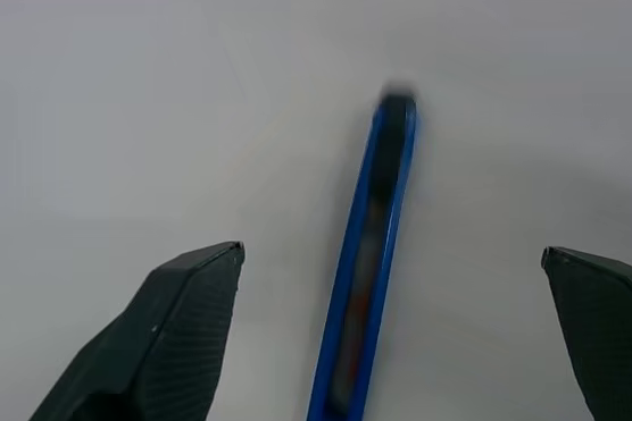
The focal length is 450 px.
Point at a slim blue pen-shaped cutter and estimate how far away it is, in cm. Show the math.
Pixel: (342, 377)
Opposite edges: (336, 275), (386, 285)
Span in pixels = √((386 − 336)² + (285 − 275)²) = 51 px
Real span ≈ 1.6 cm
Depth = focal length × real span / span in pixels = 450 × 1.6 / 51 = 14.1 cm
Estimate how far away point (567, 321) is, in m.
0.091
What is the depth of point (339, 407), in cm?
12.6
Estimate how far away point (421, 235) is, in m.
0.148
